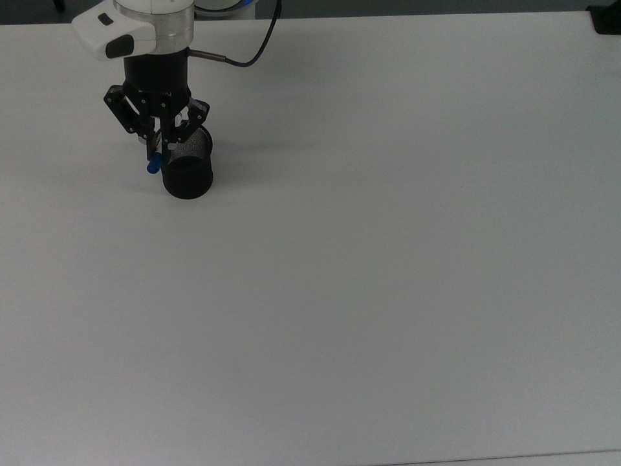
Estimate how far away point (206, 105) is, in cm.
72.9
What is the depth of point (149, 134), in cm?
75.8
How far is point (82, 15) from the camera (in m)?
0.618
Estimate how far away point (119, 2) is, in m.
0.606
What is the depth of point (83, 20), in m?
0.613
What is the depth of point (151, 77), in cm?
66.2
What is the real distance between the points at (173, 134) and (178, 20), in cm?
17.3
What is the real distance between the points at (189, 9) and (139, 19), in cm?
5.5
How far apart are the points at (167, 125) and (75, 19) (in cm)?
16.6
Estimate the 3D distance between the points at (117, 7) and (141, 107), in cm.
13.2
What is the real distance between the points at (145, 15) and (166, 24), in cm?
2.4
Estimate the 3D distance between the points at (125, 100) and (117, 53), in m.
0.126
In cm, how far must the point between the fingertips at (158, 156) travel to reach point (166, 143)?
4.0
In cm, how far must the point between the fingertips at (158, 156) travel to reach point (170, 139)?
5.0
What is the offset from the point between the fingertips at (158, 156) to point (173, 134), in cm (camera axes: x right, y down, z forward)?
2.6, -2.4, -4.0
